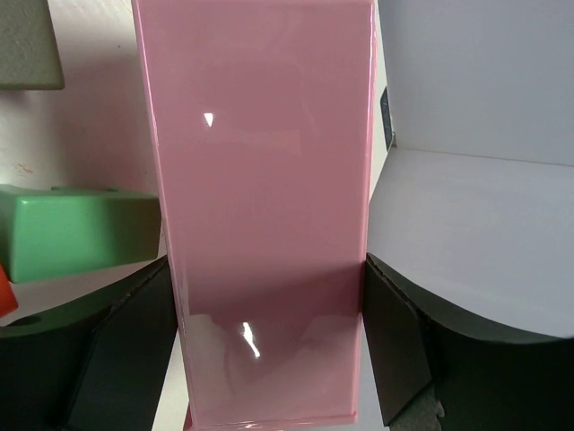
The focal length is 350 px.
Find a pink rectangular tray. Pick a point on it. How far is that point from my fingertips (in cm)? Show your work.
Where the fingertips would meet: pixel (272, 260), depth ≈ 14.9 cm
Pink rectangular tray: pixel (260, 85), depth ≈ 10.4 cm
Ahead = object depth − fingertip depth = 10.4 − 14.9 = -4.5 cm
Right of the fingertips ≈ -0.2 cm
Down from the fingertips ≈ -5.6 cm
Distance = √(ahead² + right² + down²) = √((-4.5)² + (-0.2)² + (-5.6)²) = 7.2 cm
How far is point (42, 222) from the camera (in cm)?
11.6
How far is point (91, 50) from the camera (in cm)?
14.7
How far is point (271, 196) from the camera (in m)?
0.116
